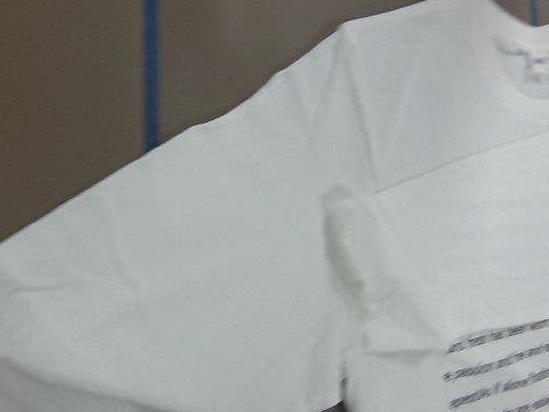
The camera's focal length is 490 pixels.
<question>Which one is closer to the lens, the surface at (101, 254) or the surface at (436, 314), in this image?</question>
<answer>The surface at (101, 254)</answer>
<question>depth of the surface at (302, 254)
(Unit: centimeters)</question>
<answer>~33.1 centimetres</answer>
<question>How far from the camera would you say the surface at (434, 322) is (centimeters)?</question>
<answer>~37.4 centimetres</answer>
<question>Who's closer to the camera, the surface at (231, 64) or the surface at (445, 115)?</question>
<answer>The surface at (231, 64)</answer>
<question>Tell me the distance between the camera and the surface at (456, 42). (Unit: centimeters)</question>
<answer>~42.3 centimetres</answer>
